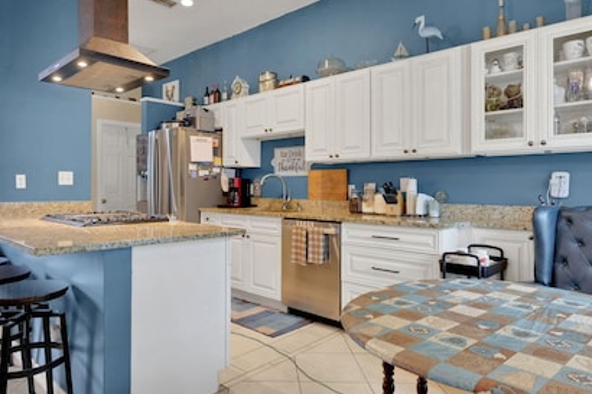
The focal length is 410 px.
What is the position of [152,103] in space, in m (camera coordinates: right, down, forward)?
(-1.88, -1.23, 5.26)

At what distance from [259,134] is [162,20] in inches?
69.6

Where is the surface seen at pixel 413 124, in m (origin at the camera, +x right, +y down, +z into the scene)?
(0.92, -0.57, 3.20)

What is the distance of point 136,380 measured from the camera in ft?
6.37

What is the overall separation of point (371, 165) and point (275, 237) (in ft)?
3.67

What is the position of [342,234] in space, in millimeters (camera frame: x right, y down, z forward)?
(375, 300, 3290)

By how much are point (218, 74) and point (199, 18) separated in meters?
0.86

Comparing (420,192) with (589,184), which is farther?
(420,192)

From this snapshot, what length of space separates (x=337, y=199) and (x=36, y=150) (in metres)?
2.69

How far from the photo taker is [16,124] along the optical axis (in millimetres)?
3284

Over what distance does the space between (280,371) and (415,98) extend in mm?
2214

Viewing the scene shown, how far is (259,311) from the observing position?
3832 mm

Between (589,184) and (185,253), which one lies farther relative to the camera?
(589,184)

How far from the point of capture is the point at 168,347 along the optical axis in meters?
2.06

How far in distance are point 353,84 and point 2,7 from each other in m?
2.93

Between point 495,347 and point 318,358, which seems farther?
point 318,358

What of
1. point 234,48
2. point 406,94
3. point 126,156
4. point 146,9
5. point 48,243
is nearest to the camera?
point 48,243

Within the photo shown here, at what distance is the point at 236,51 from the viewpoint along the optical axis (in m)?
5.06

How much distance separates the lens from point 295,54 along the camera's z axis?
14.5 ft

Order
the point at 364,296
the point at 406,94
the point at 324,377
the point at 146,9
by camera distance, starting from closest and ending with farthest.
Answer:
the point at 364,296 → the point at 324,377 → the point at 406,94 → the point at 146,9

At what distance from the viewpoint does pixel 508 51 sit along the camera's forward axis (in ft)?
9.12

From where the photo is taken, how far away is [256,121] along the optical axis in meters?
4.37

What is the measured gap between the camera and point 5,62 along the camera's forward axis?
3.20 m
